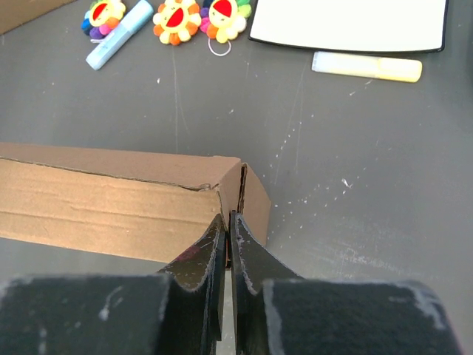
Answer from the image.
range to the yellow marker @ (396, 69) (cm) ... 31.5
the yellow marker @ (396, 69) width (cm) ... 2.2
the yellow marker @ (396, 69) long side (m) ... 0.115
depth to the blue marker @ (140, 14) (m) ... 0.392
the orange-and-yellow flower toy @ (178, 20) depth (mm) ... 375
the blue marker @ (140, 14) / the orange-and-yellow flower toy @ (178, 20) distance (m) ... 0.060
